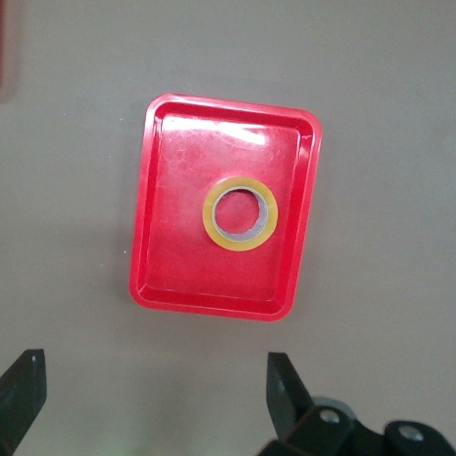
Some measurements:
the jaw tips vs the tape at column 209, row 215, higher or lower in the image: lower
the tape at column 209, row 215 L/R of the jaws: right
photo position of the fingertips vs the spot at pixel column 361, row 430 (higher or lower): higher
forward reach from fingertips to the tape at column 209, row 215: 40.7 centimeters
